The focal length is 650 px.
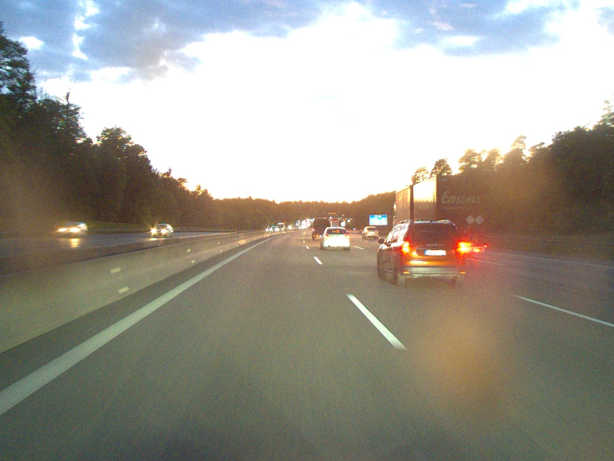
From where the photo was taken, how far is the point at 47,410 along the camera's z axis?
5.38 metres

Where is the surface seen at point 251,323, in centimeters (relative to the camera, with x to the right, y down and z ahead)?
(-87, 139, 1020)

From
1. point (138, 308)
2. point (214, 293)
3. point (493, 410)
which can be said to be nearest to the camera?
point (493, 410)

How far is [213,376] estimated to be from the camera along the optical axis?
264 inches

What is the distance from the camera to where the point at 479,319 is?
1097cm

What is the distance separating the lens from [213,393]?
598 cm

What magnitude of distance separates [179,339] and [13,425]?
390 cm

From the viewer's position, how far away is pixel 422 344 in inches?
340

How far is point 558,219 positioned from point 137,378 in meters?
65.4

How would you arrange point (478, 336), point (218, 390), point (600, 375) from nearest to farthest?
point (218, 390) → point (600, 375) → point (478, 336)

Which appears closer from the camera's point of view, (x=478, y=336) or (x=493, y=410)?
(x=493, y=410)

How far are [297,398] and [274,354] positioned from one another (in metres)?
1.93

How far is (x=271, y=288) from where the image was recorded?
633 inches

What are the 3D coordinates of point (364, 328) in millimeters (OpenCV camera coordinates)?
(868, 1413, 9920)

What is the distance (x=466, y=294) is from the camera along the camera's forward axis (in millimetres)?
15049

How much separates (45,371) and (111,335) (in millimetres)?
2267

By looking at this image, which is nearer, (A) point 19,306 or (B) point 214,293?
(A) point 19,306

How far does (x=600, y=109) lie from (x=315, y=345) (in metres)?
72.9

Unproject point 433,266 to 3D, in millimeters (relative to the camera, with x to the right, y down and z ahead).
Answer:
(2873, 773, 14889)

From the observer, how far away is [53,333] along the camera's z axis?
8992 millimetres

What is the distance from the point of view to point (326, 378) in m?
6.65

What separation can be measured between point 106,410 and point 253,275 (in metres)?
14.4

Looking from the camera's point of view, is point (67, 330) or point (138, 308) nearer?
point (67, 330)
